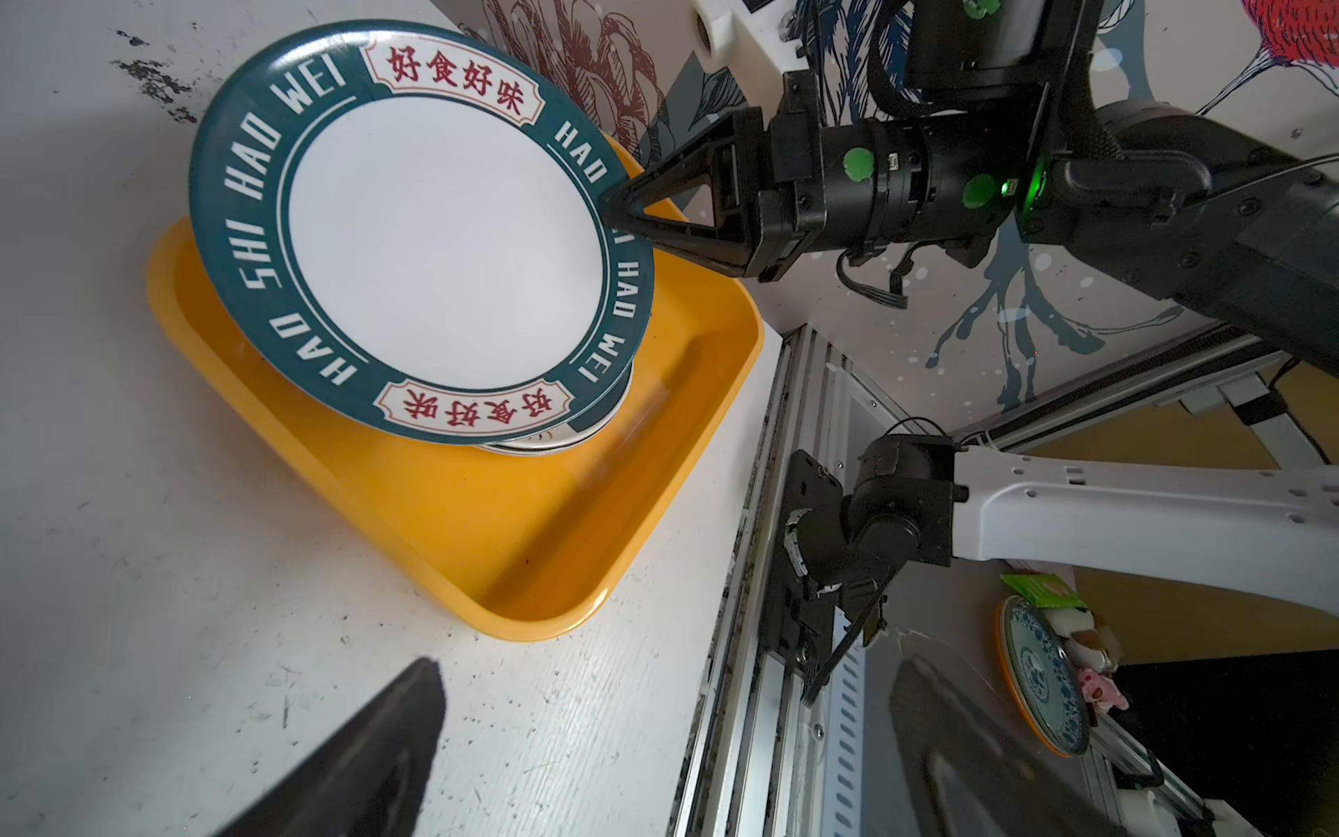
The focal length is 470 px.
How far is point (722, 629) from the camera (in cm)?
35.9
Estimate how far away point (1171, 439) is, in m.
0.56
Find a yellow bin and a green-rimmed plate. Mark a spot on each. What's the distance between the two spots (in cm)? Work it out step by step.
Yellow bin: at (518, 536), depth ~ 29.6 cm
Green-rimmed plate: at (420, 268), depth ~ 20.5 cm
Offset in the image plane ~ 13.2 cm
Depth offset = 29.6 - 20.5 = 9.1 cm
Straight-line distance = sqrt(offset in the image plane**2 + depth offset**2) = sqrt(13.2**2 + 9.1**2) = 16.0 cm
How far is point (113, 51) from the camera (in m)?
0.28
